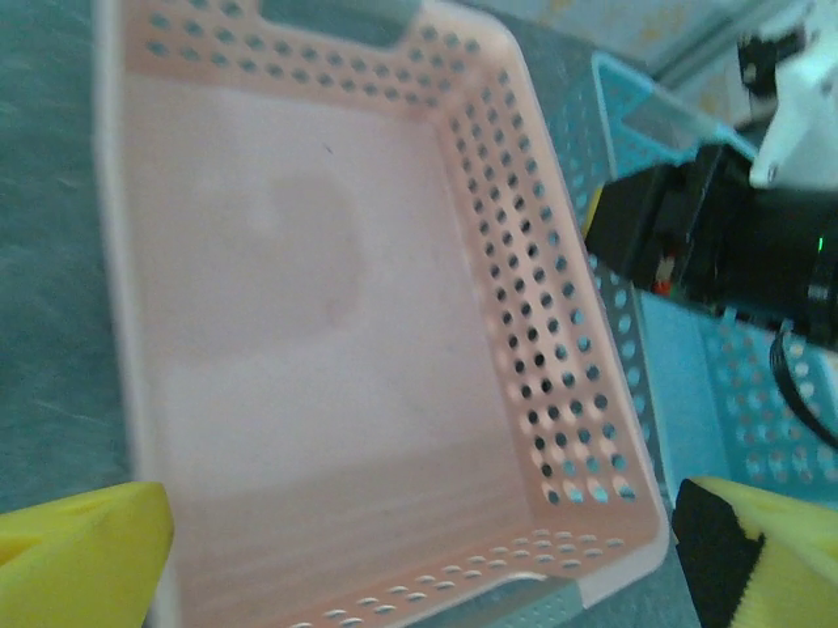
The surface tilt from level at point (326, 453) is 2°.
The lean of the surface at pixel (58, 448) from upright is 90°.
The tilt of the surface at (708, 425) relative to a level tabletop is 3°.
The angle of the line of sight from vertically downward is 37°.
